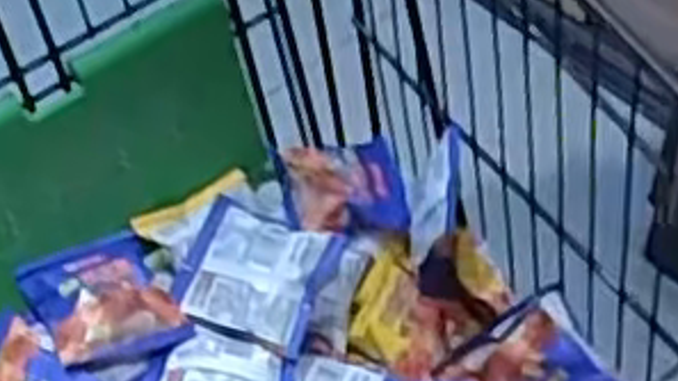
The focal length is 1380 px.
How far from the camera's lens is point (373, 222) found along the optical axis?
0.90 metres

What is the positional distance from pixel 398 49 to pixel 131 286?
242mm

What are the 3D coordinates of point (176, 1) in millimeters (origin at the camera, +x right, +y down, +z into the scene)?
(-100, -117, 847)

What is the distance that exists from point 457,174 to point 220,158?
0.15m

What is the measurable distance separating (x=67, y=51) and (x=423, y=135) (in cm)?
24.9

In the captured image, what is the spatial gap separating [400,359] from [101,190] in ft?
0.71

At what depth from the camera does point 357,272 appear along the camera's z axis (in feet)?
2.90

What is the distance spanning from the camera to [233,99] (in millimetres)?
897

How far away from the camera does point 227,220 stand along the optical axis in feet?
2.82

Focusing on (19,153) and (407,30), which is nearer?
(19,153)

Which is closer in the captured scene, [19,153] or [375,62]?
[19,153]

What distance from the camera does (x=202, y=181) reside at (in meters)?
0.90

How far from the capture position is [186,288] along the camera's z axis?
0.85m

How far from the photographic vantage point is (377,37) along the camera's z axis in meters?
0.93

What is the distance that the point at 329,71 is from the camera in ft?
3.06

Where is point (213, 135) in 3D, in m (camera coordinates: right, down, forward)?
(-0.082, -0.036, 0.899)

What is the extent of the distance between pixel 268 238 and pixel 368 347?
0.311ft

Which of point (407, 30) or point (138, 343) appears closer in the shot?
point (138, 343)

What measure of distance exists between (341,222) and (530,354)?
0.15 m

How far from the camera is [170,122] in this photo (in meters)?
0.88

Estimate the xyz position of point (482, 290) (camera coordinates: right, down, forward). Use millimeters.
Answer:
(92, 64, 896)
